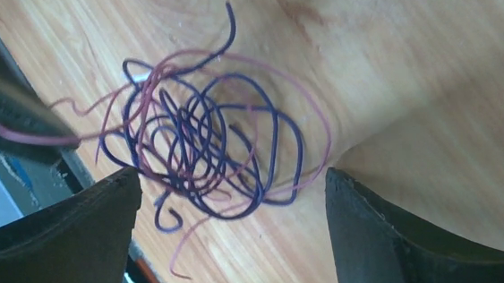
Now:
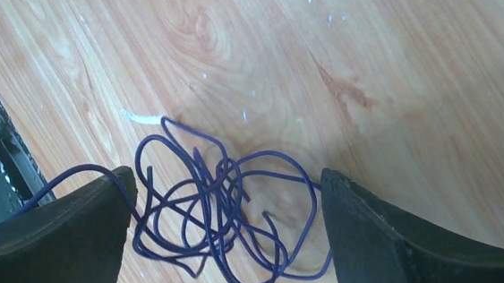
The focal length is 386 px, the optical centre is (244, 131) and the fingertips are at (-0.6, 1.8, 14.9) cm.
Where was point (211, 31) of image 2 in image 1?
out of view
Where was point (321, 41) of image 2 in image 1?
out of view
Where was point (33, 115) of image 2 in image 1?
[56, 92]
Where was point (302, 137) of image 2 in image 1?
[269, 66]
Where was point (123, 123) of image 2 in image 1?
[124, 84]
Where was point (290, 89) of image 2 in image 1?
[252, 20]
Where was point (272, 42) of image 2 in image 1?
out of view
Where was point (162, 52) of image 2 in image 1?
[142, 8]
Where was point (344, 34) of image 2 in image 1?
out of view
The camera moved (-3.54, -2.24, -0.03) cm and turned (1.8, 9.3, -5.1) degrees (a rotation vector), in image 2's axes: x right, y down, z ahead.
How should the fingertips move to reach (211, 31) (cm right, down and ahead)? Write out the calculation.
In image 1: out of view, so can't triangulate
Depth by eye ≈ 16.0 cm
Right of the camera = (x − centre x) × depth ÷ focal length = (211 − 244) × 16.0 ÷ 386 = -1.4 cm
Down from the camera = (y − centre y) × depth ÷ focal length = (31 − 131) × 16.0 ÷ 386 = -4.1 cm
From the fingertips = (right, down, depth) − fingertips = (-1.4, -4.1, 16.0) − (-0.6, 1.8, 14.9) = (-0.8, -5.9, 1.1) cm
Would closing now pinch that exact spot? no
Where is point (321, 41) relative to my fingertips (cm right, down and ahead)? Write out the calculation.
In image 1: out of view, so can't triangulate
Depth by eye ≈ 13.8 cm
Right of the camera = (x − centre x) × depth ÷ focal length = (321 − 244) × 13.8 ÷ 386 = 2.8 cm
Down from the camera = (y − centre y) × depth ÷ focal length = (41 − 131) × 13.8 ÷ 386 = -3.2 cm
From the fingertips = (right, down, depth) − fingertips = (2.8, -3.2, 13.8) − (-0.6, 1.8, 14.9) = (3.4, -5.0, -1.1) cm
Would closing now pinch that exact spot? no
